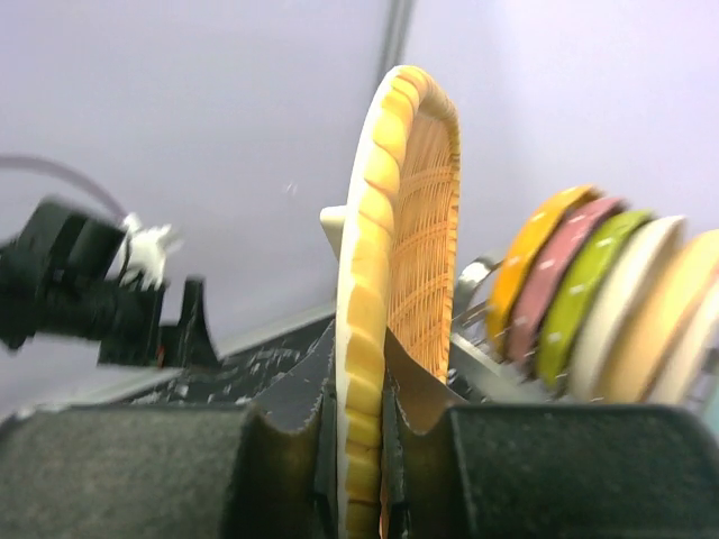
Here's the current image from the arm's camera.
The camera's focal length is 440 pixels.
Question: What distance is the spot at (693,173) from the camera at (inches)?
Answer: Roughly 20.9 in

Question: For this photo, is the spot at (89,51) or the spot at (565,197) closer to the camera?
Answer: The spot at (565,197)

Question: between the spot at (325,248) and the spot at (372,221) which is further from camera
Answer: The spot at (325,248)

Question: How far away from the viewer does the spot at (196,376) sit (inches)?
Answer: Roughly 29.9 in

Question: What is the depth value of the spot at (316,115) (inches)?
Answer: Roughly 30.3 in

Question: Say how far the spot at (325,248) is from the spot at (372,221). Measure in inches.
Answer: Roughly 34.8 in

